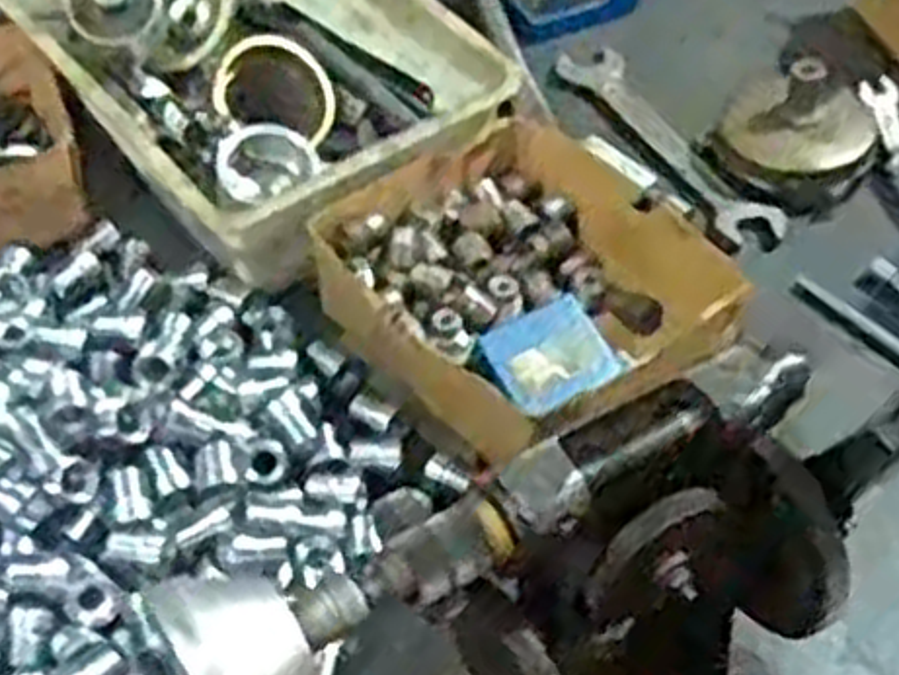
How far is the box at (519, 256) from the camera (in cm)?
61.8
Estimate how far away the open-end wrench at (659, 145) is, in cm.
72.0
